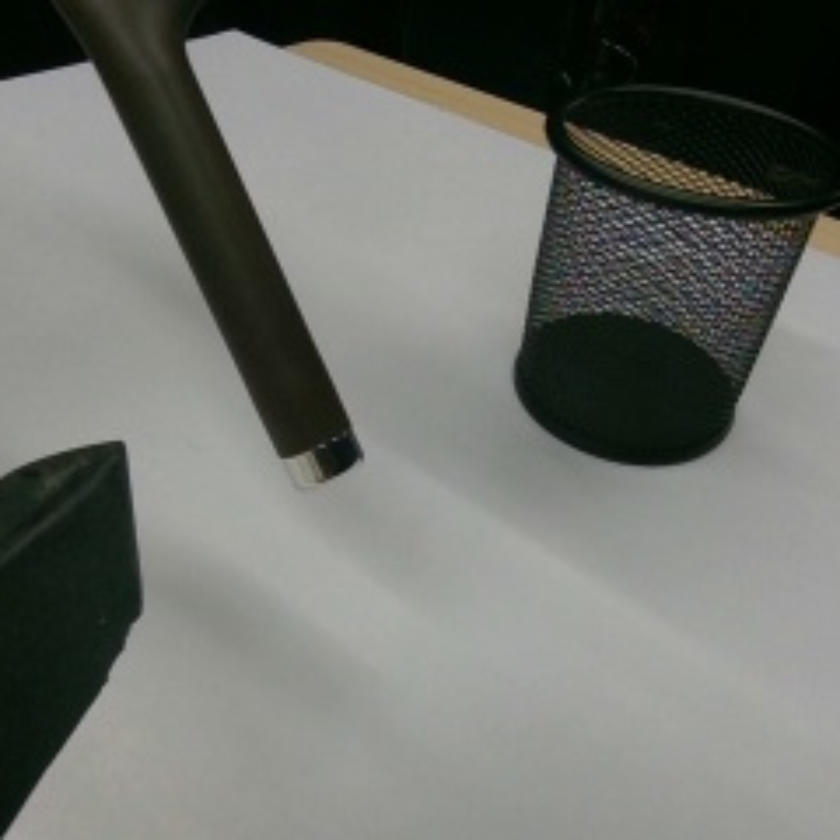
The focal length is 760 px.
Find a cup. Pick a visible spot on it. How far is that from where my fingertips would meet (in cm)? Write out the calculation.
Where the fingertips would meet: at (499, 477), depth ~ 11.2 cm
Cup: at (645, 239), depth ~ 20.9 cm
Forward = object depth - fingertip depth = 20.9 - 11.2 = 9.7 cm
Right of the fingertips ~ 4.8 cm
Down from the fingertips ~ -5.8 cm
Total distance = sqrt(forward**2 + right**2 + down**2) = sqrt(9.7**2 + 4.8**2 + (-5.8)**2) = 12.3 cm
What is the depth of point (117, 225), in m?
0.35
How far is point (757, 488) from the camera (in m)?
0.26
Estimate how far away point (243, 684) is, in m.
0.19
